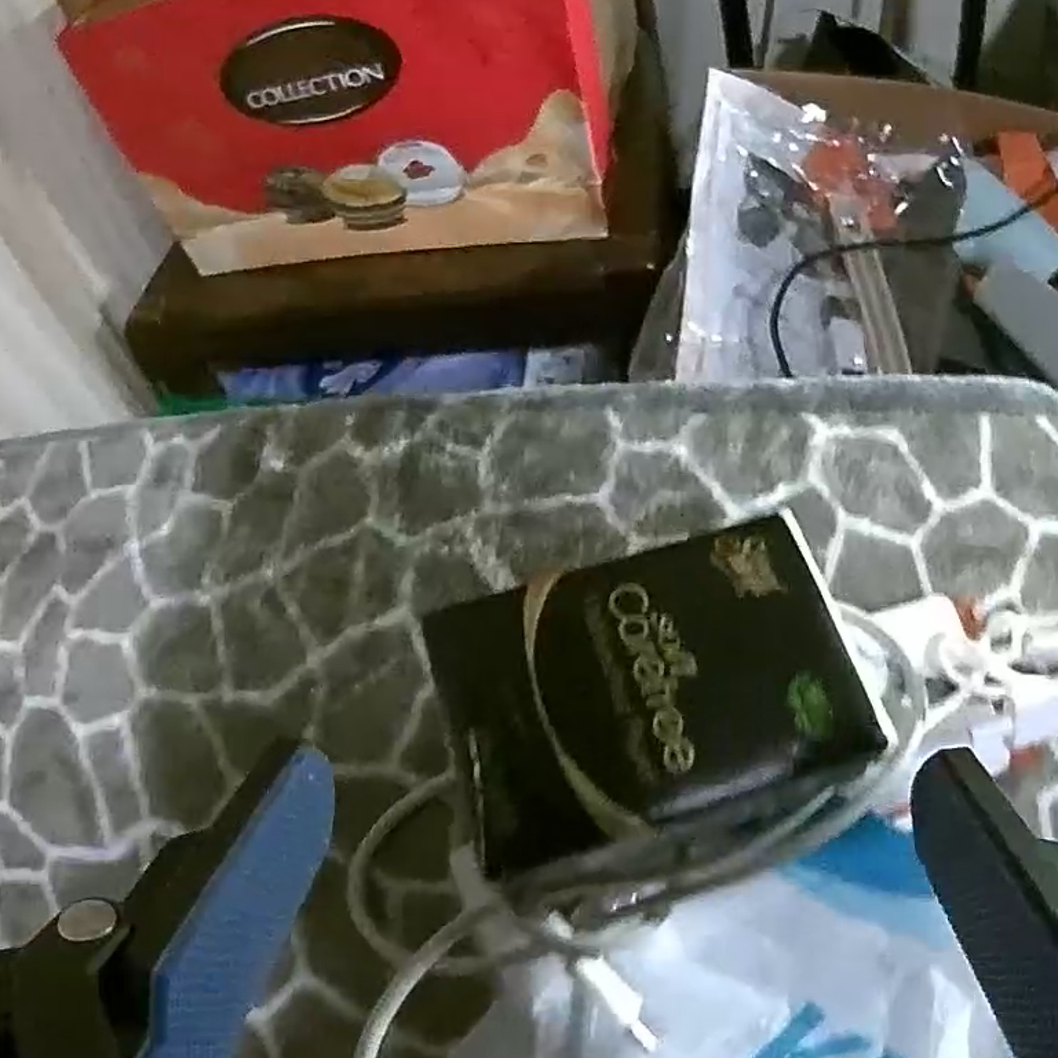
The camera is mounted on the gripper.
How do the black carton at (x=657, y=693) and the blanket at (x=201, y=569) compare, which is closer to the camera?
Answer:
The black carton.
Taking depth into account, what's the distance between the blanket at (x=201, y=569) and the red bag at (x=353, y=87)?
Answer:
About 13.7 inches.
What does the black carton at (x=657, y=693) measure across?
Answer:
About 2.7 inches.
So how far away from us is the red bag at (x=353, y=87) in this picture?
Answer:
About 17.1 inches.
